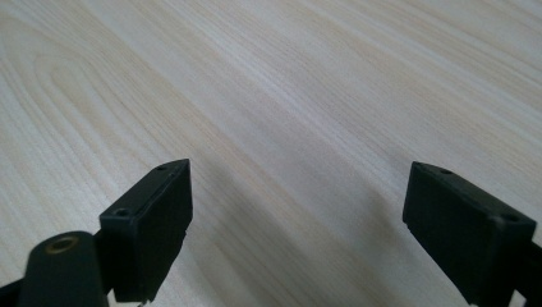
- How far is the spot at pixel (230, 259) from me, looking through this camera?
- Estimated at 112 millimetres.
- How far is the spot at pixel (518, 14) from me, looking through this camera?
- Estimated at 138 millimetres.
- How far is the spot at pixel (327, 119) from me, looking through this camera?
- Estimated at 127 millimetres.
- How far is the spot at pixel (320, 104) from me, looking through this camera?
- Estimated at 130 millimetres.
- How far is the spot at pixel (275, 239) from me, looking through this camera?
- Estimated at 113 millimetres.
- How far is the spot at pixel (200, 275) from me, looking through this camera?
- Estimated at 111 millimetres.
